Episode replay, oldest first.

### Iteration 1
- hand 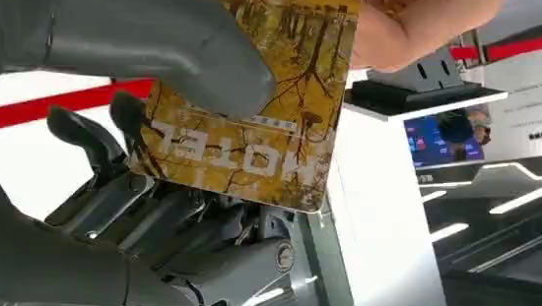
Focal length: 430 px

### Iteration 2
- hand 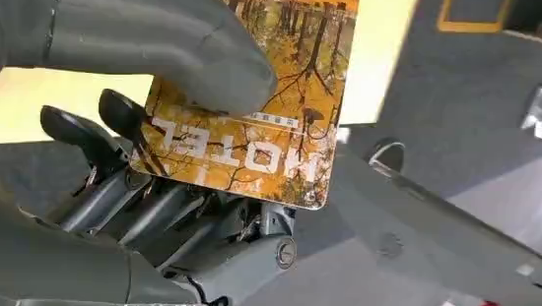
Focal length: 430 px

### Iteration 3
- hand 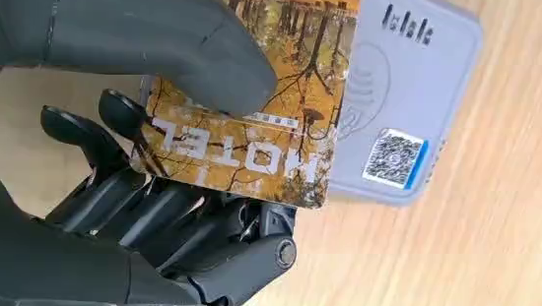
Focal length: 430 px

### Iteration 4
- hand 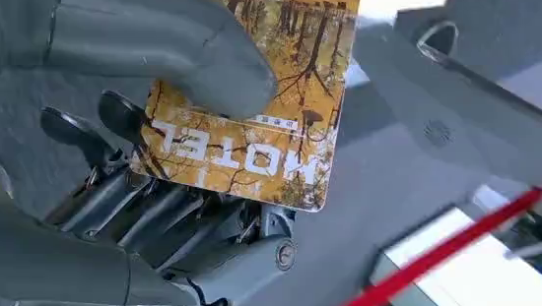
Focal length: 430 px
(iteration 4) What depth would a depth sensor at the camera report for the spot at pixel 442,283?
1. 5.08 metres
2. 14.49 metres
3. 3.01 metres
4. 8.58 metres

3

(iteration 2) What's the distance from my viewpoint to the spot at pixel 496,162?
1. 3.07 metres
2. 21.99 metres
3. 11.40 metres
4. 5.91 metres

1

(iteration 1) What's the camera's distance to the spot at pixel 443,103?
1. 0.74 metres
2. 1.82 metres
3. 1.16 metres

3

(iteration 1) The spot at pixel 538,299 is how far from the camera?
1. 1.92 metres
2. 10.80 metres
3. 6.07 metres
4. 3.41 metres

4

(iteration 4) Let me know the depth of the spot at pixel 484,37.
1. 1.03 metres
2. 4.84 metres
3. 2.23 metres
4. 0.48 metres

3

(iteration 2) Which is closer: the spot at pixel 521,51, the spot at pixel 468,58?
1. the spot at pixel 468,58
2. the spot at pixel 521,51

1

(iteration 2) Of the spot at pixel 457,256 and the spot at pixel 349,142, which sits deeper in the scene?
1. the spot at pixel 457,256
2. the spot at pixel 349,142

2

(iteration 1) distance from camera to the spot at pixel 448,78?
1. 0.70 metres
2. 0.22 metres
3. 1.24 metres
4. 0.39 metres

3

